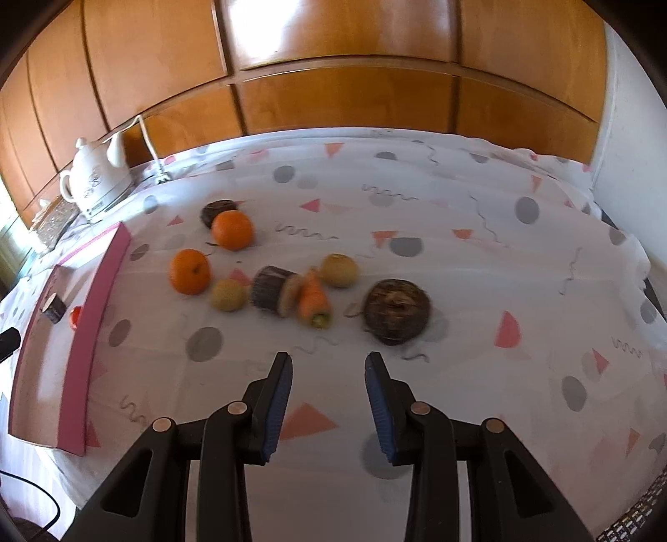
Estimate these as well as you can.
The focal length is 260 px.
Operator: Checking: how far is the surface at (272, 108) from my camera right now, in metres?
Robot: About 0.362 m from the camera.
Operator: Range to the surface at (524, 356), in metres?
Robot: About 0.139 m from the camera.
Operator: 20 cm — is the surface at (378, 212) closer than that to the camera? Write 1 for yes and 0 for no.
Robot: 0
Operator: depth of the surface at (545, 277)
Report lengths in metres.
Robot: The camera is 0.176 m from the surface at (545, 277).
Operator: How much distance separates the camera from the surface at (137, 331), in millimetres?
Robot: It's roughly 179 mm from the lens.
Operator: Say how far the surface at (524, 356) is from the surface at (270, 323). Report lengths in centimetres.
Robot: The distance is about 18.7 cm.
